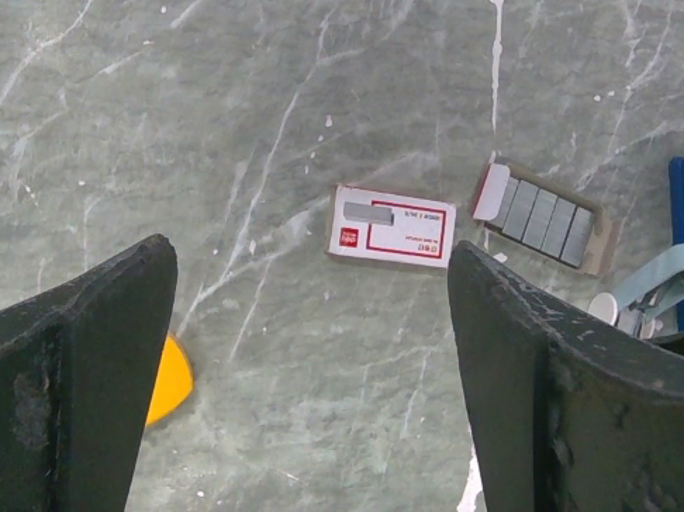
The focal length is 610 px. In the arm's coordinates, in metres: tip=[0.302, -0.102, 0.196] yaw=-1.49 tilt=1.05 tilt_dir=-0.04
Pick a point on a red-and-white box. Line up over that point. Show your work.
Red-and-white box: pixel (391, 227)
Where the gripper would land: (253, 260)
Offset right in the picture ≈ 0.074 m
Offset up in the picture ≈ 0.019 m
Picture right, in the arm's axes = (cos(yaw), sin(yaw)) = (cos(-1.49), sin(-1.49)) = (0.081, -0.997)
Picture up, in the arm's axes = (-sin(yaw), cos(yaw)) = (0.997, 0.081)
Move = offset right × picture right + offset up × picture up = 0.074 × (0.081, -0.997) + 0.019 × (0.997, 0.081) = (0.025, -0.072) m
New position = tip + move = (0.302, -0.102) + (0.025, -0.072) = (0.327, -0.174) m
Distance to move = √(0.025² + (-0.072)²) = 0.076 m
Lined up to begin with (within 0.02 m)? 0.076 ≥ 0.02, so no
